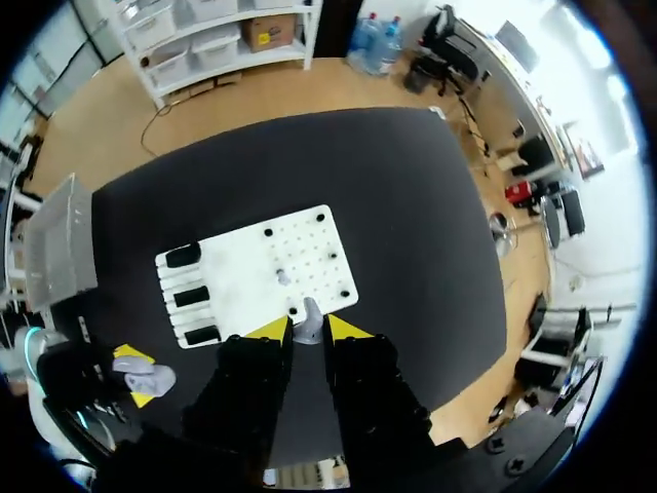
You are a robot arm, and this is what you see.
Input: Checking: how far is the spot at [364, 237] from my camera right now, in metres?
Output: 0.337 metres or so.
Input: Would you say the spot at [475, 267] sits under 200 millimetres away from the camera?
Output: no
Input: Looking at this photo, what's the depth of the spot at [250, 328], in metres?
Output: The spot at [250, 328] sits about 0.290 metres away.
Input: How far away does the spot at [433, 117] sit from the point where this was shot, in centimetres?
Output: Roughly 40.8 centimetres.
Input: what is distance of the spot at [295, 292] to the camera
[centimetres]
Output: Its depth is about 30.7 centimetres.
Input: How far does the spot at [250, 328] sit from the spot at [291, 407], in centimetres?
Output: The distance is about 15.9 centimetres.
